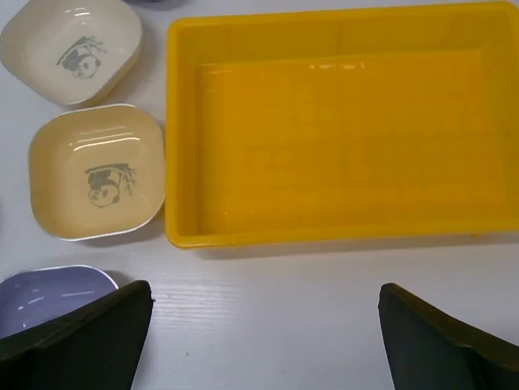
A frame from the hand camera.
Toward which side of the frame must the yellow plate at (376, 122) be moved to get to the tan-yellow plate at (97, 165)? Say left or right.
left
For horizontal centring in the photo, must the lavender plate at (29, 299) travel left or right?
right
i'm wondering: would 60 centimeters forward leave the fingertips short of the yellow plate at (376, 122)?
no
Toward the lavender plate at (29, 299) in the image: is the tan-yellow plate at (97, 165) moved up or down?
down
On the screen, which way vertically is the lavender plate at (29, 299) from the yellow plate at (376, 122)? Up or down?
down
